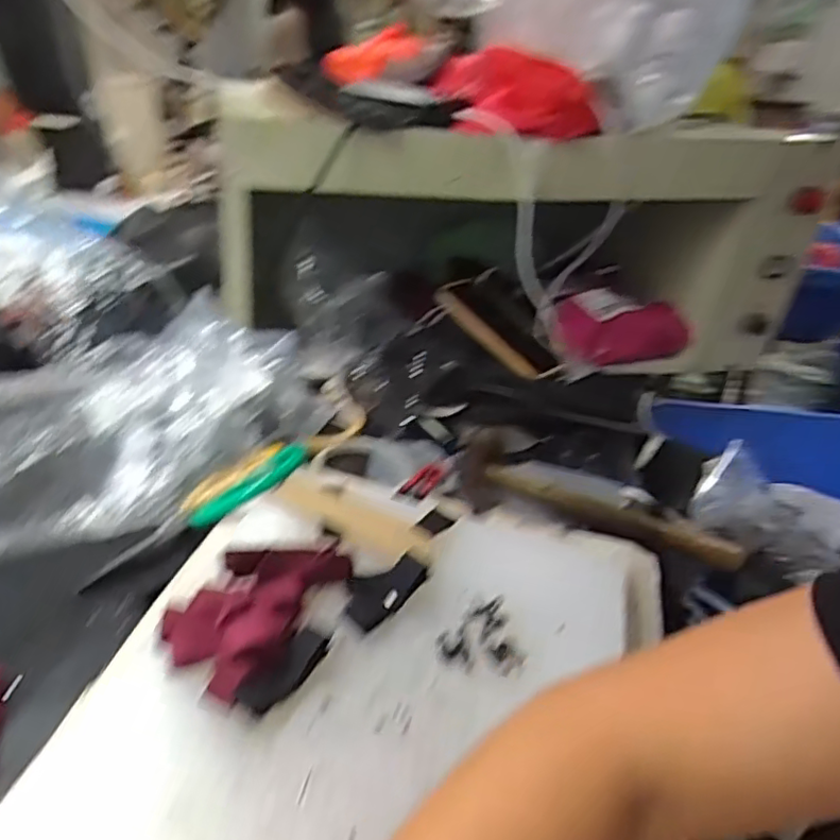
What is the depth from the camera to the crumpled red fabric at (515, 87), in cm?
64.4
